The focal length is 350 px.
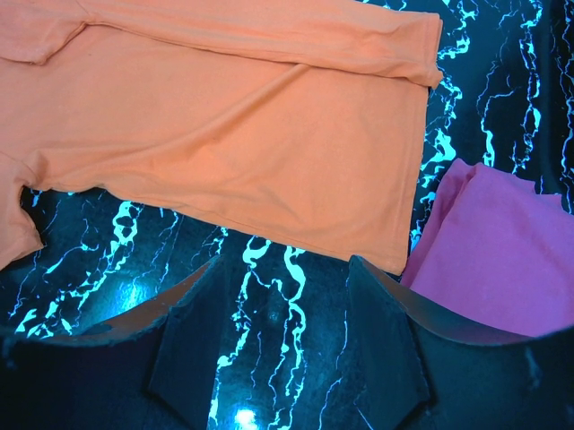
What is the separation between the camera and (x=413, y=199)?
0.369m

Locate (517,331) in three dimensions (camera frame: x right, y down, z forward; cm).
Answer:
(18.8, 9.3, 28.8)

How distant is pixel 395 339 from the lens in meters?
0.085

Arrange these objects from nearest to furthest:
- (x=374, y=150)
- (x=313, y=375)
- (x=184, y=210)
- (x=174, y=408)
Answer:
(x=174, y=408)
(x=313, y=375)
(x=184, y=210)
(x=374, y=150)

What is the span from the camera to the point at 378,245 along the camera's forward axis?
13.77 inches

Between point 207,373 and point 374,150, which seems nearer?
point 207,373

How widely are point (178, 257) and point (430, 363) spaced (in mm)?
303

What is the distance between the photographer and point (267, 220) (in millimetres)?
348

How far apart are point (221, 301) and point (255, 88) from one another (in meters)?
0.304

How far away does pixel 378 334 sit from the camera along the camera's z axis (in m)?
0.101

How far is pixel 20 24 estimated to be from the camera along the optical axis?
0.372m

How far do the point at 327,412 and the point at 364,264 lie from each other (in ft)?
0.786

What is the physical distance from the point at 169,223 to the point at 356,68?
266mm

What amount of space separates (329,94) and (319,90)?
0.040ft

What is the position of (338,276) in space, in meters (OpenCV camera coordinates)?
(0.047, 0.056, 0.345)

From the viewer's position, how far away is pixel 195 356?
99 millimetres

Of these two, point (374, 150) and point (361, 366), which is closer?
point (361, 366)

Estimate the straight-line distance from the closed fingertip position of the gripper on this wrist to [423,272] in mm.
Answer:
203

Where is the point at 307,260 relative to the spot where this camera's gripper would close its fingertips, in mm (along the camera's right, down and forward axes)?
(18, 21, 197)

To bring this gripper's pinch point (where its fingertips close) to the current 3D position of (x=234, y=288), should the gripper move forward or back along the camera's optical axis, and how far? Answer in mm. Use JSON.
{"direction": "forward", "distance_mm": 184}

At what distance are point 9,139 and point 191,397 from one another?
37.9 centimetres

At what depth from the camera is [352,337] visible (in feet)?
1.086

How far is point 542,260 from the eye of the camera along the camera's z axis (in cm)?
29.6

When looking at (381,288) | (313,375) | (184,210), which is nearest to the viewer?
(381,288)

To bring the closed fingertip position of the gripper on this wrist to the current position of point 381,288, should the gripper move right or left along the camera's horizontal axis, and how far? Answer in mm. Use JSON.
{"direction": "right", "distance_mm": 29}

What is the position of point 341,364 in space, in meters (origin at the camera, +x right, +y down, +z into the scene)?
(0.047, 0.135, 0.324)

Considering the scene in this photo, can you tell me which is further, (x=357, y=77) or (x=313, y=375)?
(x=357, y=77)
